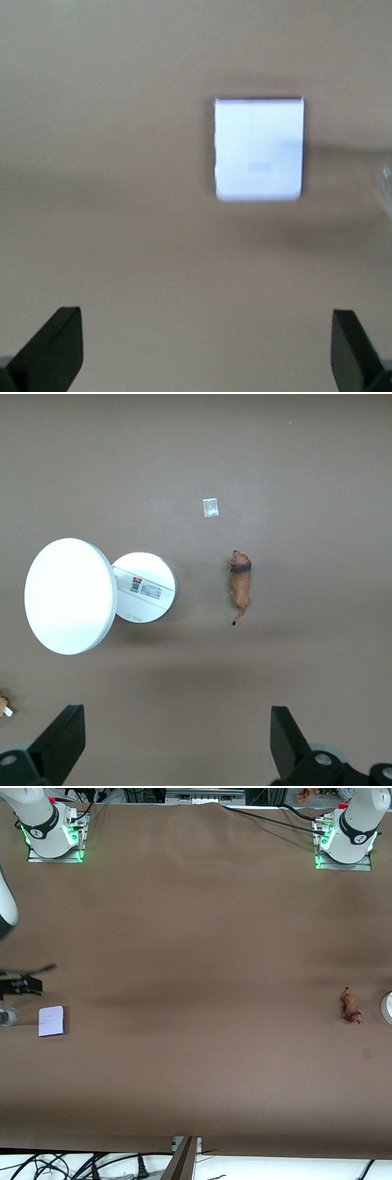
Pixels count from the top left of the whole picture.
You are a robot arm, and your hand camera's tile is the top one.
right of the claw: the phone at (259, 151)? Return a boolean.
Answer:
true
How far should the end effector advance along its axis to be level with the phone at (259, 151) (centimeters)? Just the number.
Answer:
21.8
